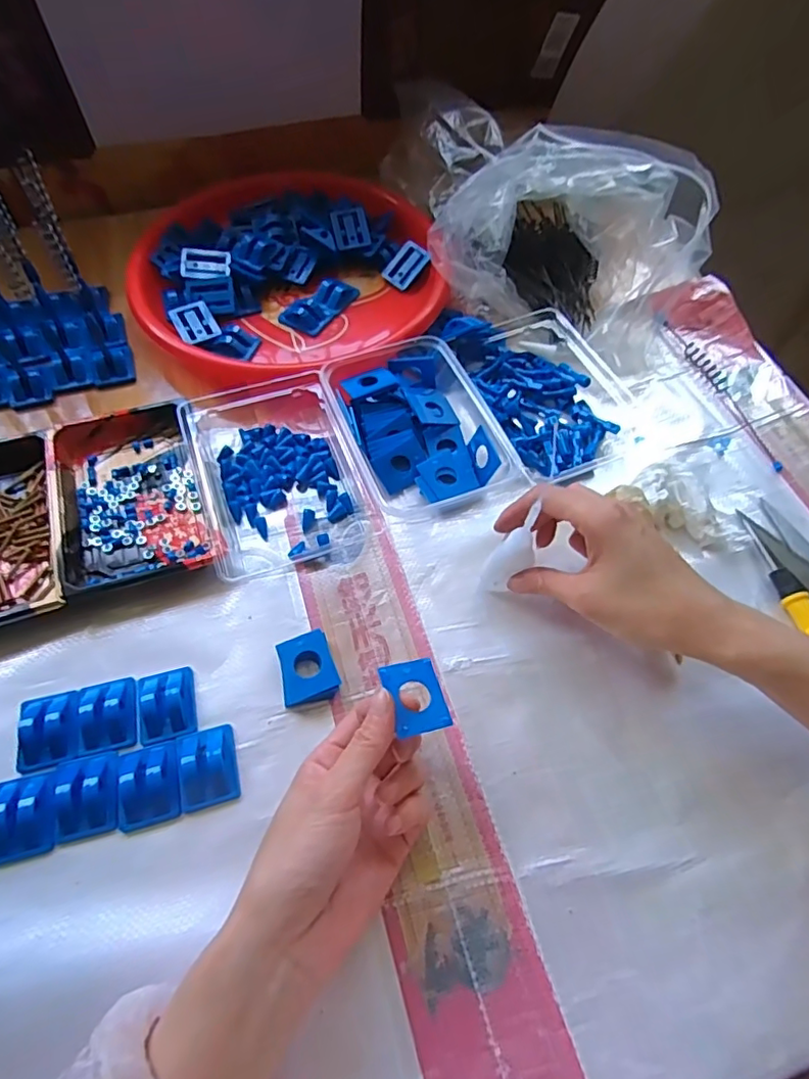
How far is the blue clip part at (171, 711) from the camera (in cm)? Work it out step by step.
Endpoints: (167, 671), (167, 740)
Actual size ≈ 4.3 cm
Size in pixels = 740 − 671 = 69 px
Focal length ≈ 570 px
Depth = focal length × actual size ÷ size in pixels = 570 × 4.3 ÷ 69 = 35.5 cm
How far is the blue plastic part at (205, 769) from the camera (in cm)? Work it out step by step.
Endpoints: (201, 730), (211, 807)
Actual size ≈ 4.6 cm
Size in pixels = √((211 − 201)² + (807 − 730)²) = 78 px
Depth = focal length × actual size ÷ size in pixels = 570 × 4.6 ÷ 78 = 33.6 cm
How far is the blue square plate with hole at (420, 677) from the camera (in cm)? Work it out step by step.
Endpoints: (405, 661), (427, 733)
Actual size ≈ 4.1 cm
Size in pixels = √((427 − 405)² + (733 − 661)²) = 75 px
Depth = focal length × actual size ÷ size in pixels = 570 × 4.1 ÷ 75 = 31.2 cm
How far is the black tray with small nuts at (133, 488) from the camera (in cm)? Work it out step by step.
Endpoints: (103, 418), (137, 581)
Actual size ≈ 12.5 cm
Size in pixels = √((137 − 103)² + (581 − 418)²) = 167 px
Depth = focal length × actual size ÷ size in pixels = 570 × 12.5 ÷ 167 = 42.7 cm
